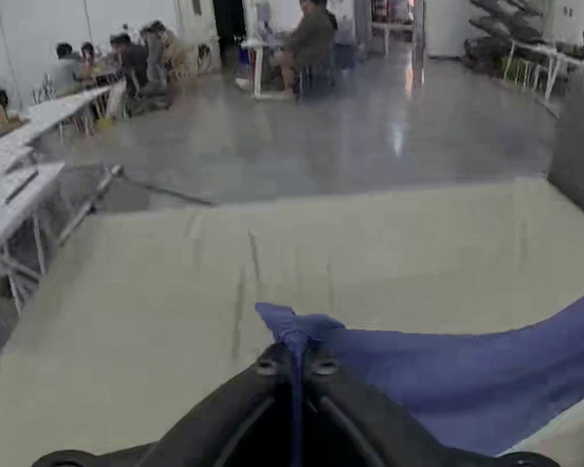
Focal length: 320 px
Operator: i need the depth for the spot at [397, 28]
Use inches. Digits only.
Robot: 224.3
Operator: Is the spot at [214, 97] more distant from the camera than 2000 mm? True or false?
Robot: true
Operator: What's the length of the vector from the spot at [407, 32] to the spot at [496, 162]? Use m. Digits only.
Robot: 5.132
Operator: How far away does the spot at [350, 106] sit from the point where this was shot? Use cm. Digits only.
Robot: 349.7
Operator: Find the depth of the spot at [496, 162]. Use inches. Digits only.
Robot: 89.9
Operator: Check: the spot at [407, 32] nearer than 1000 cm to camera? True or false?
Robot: true
